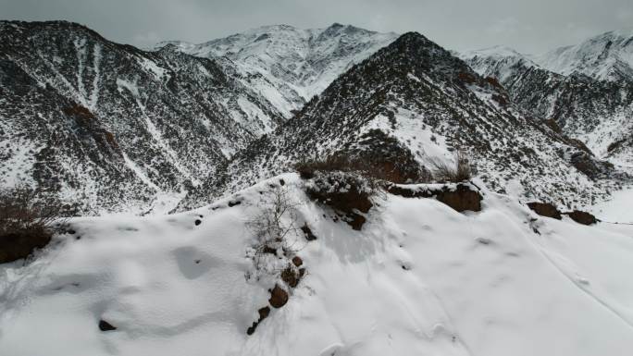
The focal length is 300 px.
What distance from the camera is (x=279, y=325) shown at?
4.21 meters

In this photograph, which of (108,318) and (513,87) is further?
(513,87)

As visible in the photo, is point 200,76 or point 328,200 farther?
point 200,76

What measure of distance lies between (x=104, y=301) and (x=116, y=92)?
51.5m

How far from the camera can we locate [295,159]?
18.9 m

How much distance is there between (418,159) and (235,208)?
11.1 meters

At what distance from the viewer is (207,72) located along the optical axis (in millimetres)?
71188

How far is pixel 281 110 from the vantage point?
7888 centimetres

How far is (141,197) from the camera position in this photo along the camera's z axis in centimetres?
3139

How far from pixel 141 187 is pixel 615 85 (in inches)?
2827

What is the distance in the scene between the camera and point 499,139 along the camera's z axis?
19.6 meters

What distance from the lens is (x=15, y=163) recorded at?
85.5ft

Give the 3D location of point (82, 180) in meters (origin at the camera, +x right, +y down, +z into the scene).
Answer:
(-22.79, 0.27, 28.95)

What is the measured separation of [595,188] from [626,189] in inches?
140

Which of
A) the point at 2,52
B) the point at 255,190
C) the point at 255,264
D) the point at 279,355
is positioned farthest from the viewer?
the point at 2,52

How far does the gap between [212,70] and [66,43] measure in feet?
96.8

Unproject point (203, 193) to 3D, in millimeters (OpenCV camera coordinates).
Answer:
(-9075, 1259, 23766)

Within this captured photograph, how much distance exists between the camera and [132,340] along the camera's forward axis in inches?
149

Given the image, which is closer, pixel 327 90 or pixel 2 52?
pixel 327 90

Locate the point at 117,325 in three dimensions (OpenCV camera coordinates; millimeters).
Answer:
(-2586, 1929, 3867)

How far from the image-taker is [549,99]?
56.2 m

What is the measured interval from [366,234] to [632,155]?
4064 cm

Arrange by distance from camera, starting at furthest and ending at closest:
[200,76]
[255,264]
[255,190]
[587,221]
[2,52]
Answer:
[200,76]
[2,52]
[587,221]
[255,190]
[255,264]
